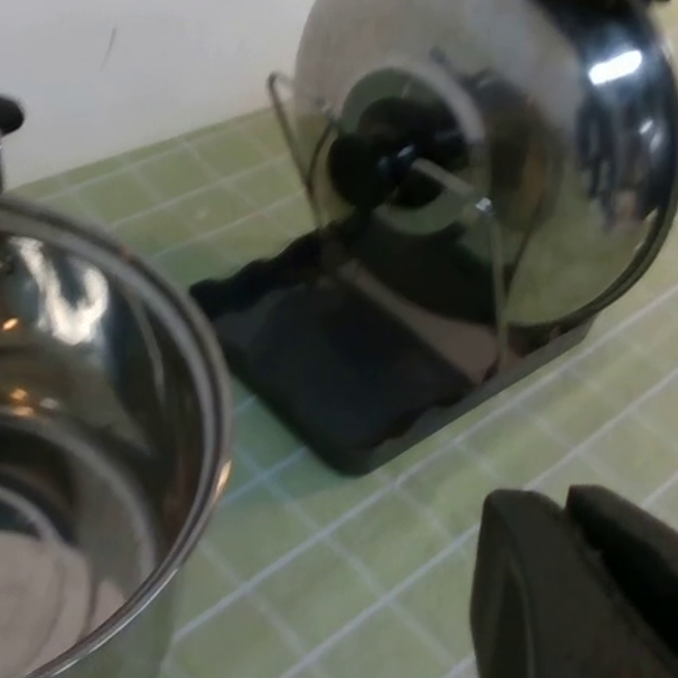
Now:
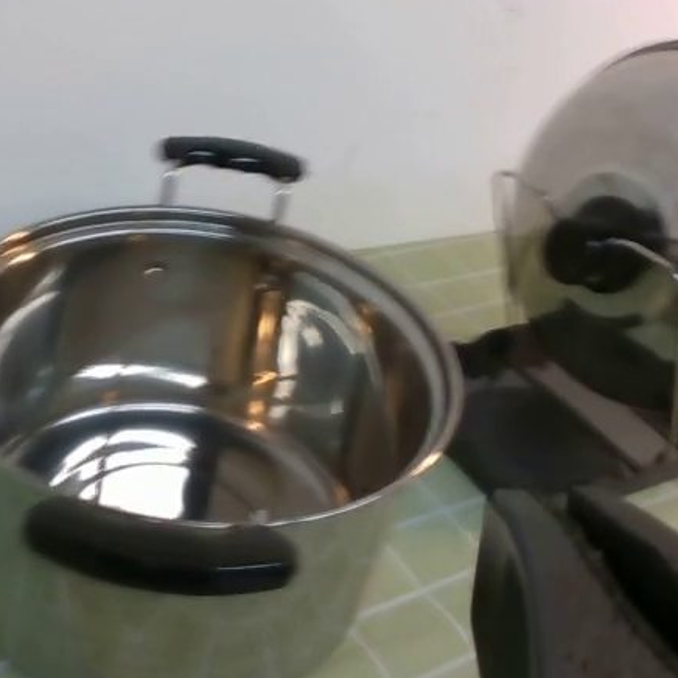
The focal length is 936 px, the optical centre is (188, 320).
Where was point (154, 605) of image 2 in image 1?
out of view
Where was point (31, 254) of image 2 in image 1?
out of view
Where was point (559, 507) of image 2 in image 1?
on the gripper
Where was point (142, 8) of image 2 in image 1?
out of view
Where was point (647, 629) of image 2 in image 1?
on the gripper
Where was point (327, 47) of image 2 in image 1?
out of view
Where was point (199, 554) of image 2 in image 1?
out of view
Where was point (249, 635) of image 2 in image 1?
out of view
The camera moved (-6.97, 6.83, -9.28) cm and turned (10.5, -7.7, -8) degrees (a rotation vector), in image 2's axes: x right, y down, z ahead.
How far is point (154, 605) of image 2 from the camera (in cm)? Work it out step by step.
Match in image 1: out of view, so can't triangulate
Depth by eye ≈ 35.0 cm
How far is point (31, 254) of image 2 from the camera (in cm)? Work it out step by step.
Match in image 1: out of view, so can't triangulate
Depth by eye ≈ 47.5 cm
